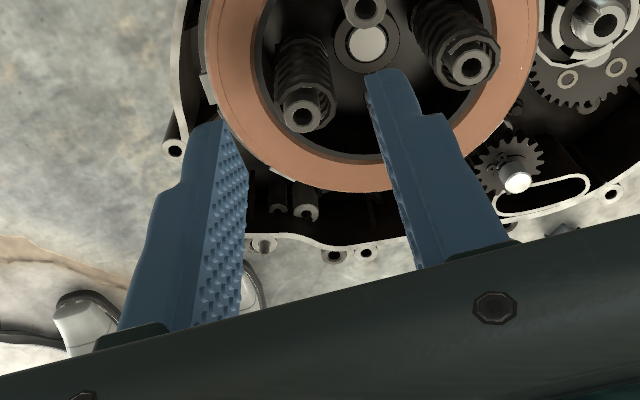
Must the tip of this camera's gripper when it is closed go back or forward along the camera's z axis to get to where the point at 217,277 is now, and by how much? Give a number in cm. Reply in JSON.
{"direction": "back", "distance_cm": 4.5}

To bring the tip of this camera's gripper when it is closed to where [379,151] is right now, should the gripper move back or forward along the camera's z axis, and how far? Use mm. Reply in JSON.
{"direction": "forward", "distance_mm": 50}

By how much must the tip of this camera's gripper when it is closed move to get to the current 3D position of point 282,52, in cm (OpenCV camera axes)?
(-0.8, -2.9, 3.0)

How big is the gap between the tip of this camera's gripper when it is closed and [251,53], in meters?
0.038

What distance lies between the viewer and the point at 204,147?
13.6 centimetres

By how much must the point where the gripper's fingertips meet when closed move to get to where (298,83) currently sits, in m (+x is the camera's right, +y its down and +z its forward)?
(-0.002, -0.013, 0.005)

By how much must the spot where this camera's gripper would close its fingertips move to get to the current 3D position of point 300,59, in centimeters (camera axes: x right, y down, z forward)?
(-0.1, -2.4, 1.9)

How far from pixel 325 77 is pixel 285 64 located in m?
0.016

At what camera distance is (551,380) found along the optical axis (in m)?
0.051

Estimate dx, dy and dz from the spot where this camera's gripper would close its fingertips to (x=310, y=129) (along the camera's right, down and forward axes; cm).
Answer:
(0.2, -0.1, 1.2)

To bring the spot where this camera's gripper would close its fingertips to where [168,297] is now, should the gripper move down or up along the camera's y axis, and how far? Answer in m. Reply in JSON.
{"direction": "down", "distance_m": 0.038}

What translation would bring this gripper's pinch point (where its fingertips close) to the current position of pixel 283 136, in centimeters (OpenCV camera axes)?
(-0.8, -0.2, 4.0)

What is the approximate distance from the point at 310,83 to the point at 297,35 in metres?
0.040

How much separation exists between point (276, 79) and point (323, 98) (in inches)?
0.64

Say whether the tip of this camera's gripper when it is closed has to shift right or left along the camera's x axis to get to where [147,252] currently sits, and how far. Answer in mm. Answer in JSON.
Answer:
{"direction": "left", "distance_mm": 30}

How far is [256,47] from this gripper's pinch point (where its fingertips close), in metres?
0.039

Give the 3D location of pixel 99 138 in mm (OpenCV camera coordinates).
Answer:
(-306, -85, 746)

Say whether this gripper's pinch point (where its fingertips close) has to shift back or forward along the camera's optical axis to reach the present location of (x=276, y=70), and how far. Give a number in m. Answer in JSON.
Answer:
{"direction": "forward", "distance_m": 0.027}

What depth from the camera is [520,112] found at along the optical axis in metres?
0.281

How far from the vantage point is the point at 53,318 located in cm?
89.6
